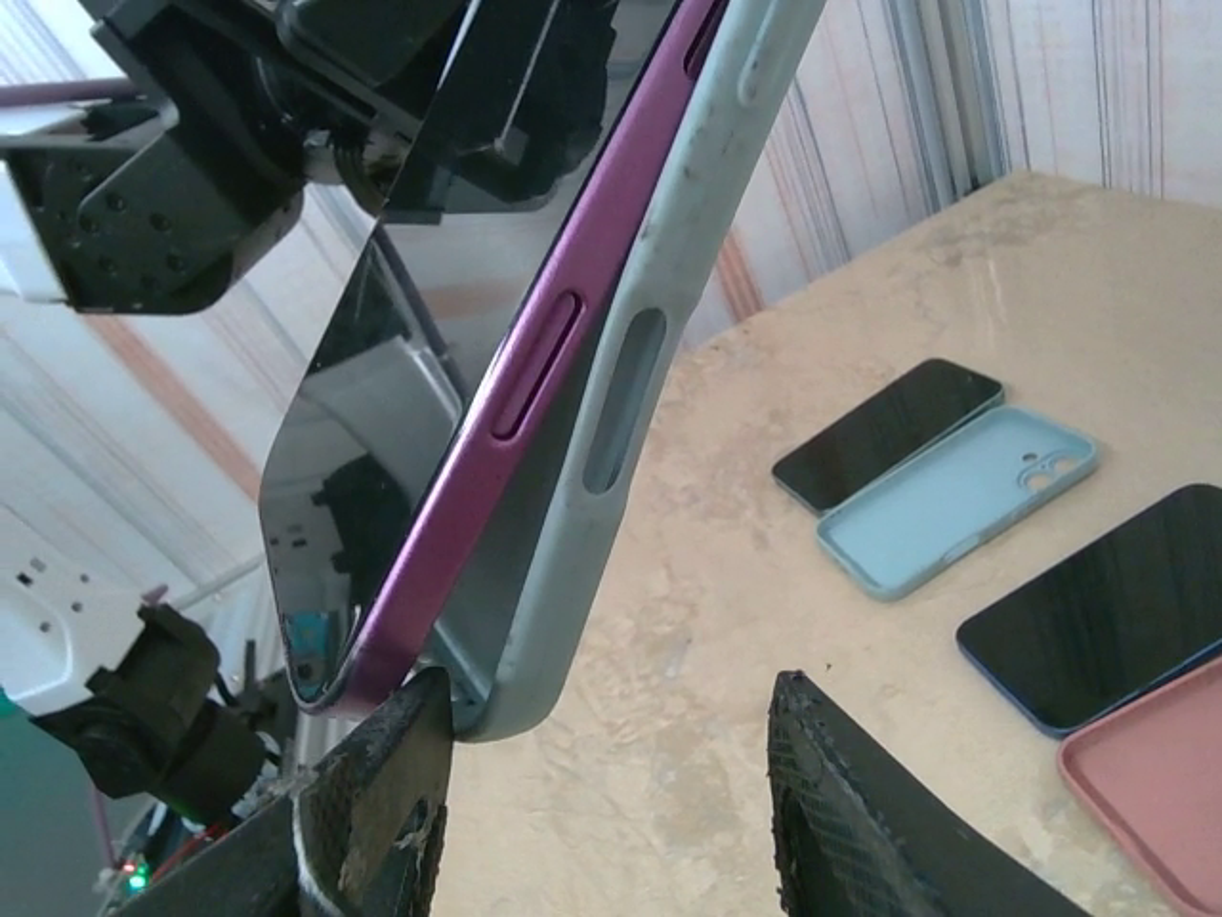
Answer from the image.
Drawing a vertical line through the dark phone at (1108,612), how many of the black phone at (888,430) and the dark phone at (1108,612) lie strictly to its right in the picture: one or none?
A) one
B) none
B
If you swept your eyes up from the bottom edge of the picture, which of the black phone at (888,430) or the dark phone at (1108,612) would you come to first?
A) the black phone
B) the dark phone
B
